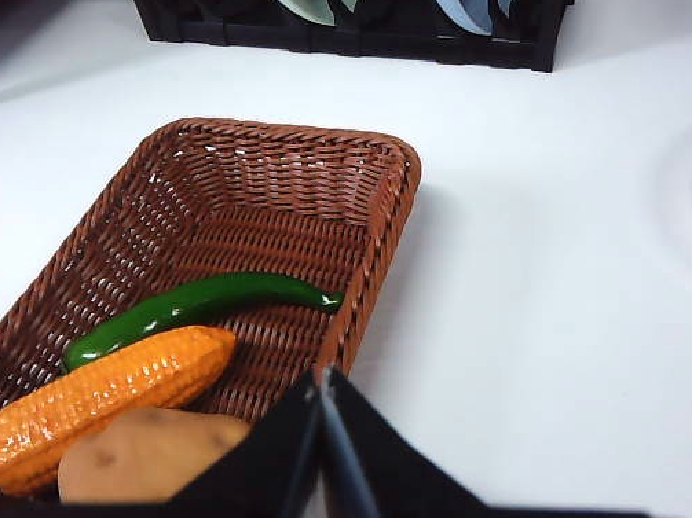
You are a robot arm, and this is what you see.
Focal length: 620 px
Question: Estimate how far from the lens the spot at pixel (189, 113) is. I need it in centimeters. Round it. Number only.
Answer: 56

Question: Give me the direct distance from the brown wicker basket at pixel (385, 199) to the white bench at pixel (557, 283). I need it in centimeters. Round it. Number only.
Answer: 12

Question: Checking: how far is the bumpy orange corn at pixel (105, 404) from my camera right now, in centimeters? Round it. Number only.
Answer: 30

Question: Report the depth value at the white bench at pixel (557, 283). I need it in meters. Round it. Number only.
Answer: 0.38

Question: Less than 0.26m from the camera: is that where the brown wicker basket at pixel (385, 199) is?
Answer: No.

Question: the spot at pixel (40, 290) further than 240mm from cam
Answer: Yes.

